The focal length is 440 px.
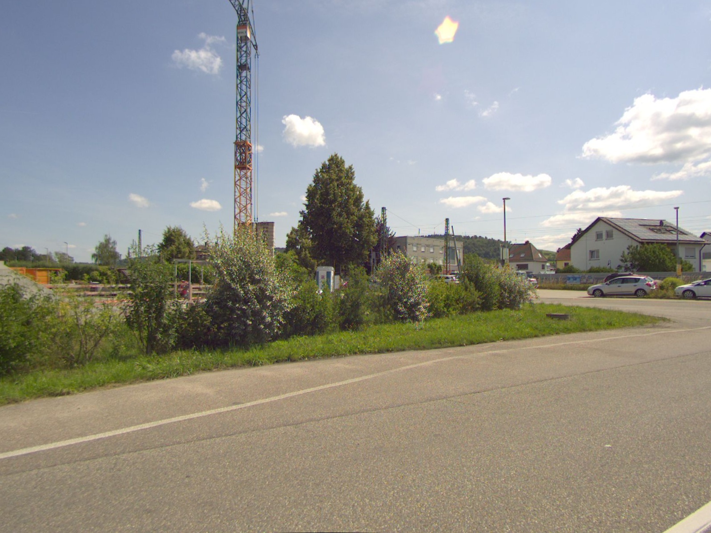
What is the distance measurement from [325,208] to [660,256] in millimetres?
45860

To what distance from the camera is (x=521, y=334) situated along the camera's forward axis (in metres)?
13.0

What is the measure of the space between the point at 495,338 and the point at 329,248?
25.0 metres

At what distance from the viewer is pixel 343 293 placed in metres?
13.5

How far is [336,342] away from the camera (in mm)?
10664

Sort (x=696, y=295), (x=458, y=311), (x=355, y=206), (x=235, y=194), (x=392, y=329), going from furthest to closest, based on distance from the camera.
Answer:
(x=235, y=194) → (x=355, y=206) → (x=696, y=295) → (x=458, y=311) → (x=392, y=329)

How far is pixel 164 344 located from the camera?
9378 millimetres

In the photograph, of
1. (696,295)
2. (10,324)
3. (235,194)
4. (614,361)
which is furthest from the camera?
(235,194)

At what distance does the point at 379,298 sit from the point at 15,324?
413 inches

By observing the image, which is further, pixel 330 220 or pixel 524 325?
pixel 330 220

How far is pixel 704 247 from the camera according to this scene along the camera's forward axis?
75659mm

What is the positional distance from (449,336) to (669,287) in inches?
1090

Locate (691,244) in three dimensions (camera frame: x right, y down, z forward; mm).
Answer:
(48210, -3021, 65826)

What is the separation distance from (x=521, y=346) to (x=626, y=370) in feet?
9.07

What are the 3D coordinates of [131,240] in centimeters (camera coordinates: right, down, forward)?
(-470, -51, 891)

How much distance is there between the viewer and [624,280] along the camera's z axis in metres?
33.2

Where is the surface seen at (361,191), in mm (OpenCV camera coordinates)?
(435, -6055, 36658)

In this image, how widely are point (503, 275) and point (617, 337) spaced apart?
11.0 meters

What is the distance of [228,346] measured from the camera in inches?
392

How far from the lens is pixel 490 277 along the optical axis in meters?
20.6

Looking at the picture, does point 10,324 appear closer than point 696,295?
Yes

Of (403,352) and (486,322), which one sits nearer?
(403,352)

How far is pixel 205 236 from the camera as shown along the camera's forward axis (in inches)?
387
